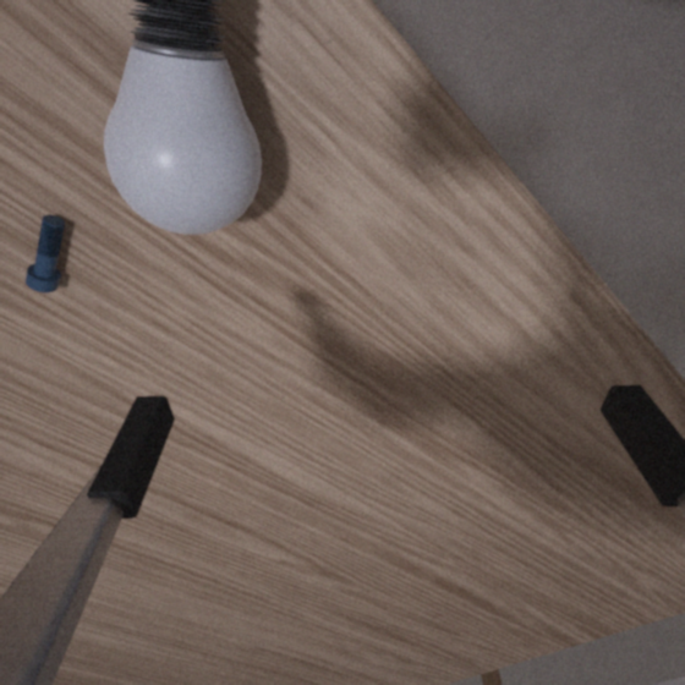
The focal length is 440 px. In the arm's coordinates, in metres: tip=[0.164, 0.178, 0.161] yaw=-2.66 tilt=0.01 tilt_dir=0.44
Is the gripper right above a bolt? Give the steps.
Bolt: at (47, 257)
Spot straight below the gripper: (368, 231)
Error right in the picture ≈ -0.134 m
Error up in the picture ≈ -0.004 m
Picture right, in the arm's axes = (cos(yaw), sin(yaw)) = (cos(-2.66), sin(-2.66)) = (-0.886, -0.463)
Picture up, in the arm's axes = (-sin(yaw), cos(yaw)) = (0.463, -0.886)
Move = error right * picture right + error up * picture up = -0.134 * (-0.886, -0.463) + (-0.004) * (0.463, -0.886) = (0.117, 0.066) m
Goal = tip + move = (0.164, 0.178) + (0.117, 0.066) = (0.281, 0.244) m
Length of the move = sqrt(0.117^2 + 0.066^2) = 0.134 m
Lined up (within 0.02 m)? 0.134 >= 0.02, so no
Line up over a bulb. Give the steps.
Bulb: at (181, 124)
Spot straight below the gripper: (368, 231)
Error right in the picture ≈ -0.055 m
Error up in the picture ≈ 0.051 m
Picture right, in the arm's axes = (cos(yaw), sin(yaw)) = (cos(-2.66), sin(-2.66)) = (-0.886, -0.463)
Picture up, in the arm's axes = (-sin(yaw), cos(yaw)) = (0.463, -0.886)
Move = error right * picture right + error up * picture up = -0.055 * (-0.886, -0.463) + 0.051 * (0.463, -0.886) = (0.072, -0.020) m
Goal = tip + move = (0.164, 0.178) + (0.072, -0.020) = (0.236, 0.158) m
Length of the move = sqrt(0.072^2 + (-0.020)^2) = 0.075 m
Lined up already (within 0.02 m)? 0.075 >= 0.02, so no
